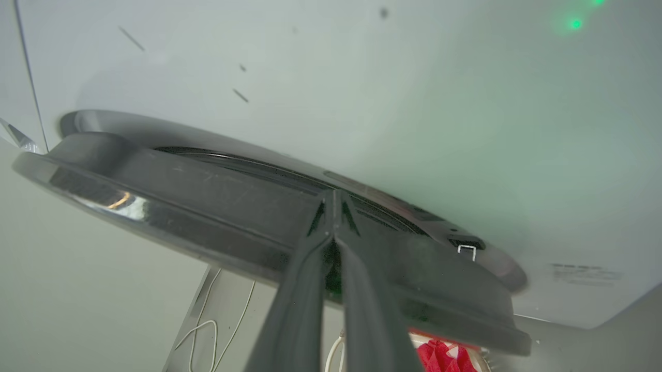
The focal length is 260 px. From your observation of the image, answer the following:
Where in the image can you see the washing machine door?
[207,206]

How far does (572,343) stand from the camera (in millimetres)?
445
